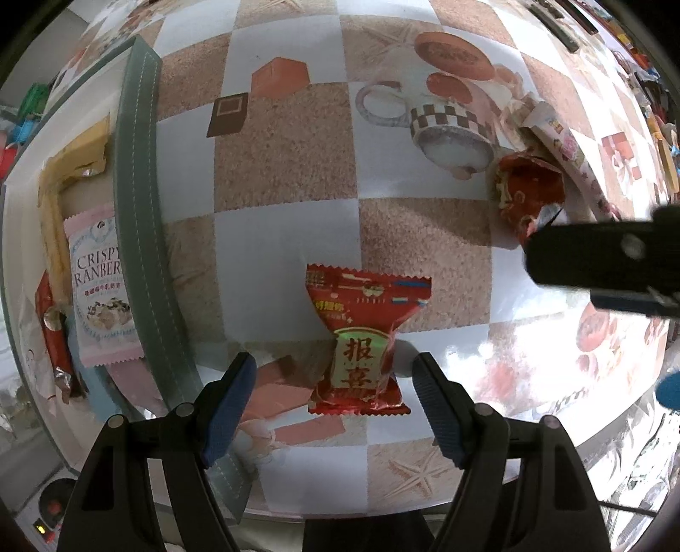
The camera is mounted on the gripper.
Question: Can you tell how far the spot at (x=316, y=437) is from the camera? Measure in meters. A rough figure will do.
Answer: 0.12 meters from the camera.

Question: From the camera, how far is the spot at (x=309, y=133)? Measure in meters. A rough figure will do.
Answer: Roughly 0.10 meters.

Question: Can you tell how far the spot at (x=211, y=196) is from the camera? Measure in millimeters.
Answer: Looks like 105 millimeters.

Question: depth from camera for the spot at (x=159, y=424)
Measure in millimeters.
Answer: Roughly 66 millimeters.

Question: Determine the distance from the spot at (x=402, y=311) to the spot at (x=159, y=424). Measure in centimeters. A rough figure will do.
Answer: Looks like 10 centimeters.

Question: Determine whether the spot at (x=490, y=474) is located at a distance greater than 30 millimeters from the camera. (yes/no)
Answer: yes

